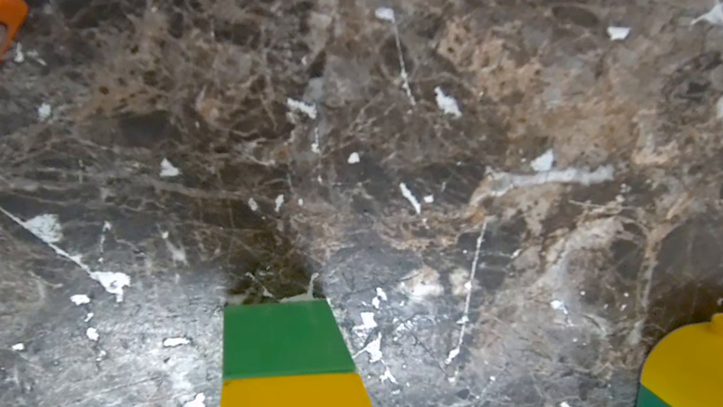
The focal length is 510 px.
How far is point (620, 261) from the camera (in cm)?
16.6
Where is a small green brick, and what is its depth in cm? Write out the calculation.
Location: (280, 338)
Endpoints: (223, 343), (342, 335)
Span in the image = sqrt((342 - 223)^2 + (343 - 335)^2) = 119 px
Real span ≈ 3.1 cm
Distance from the camera = focal length * real span / span in the image = 510 * 3.1 / 119 = 13.3 cm
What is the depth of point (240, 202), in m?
0.143
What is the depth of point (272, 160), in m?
0.141
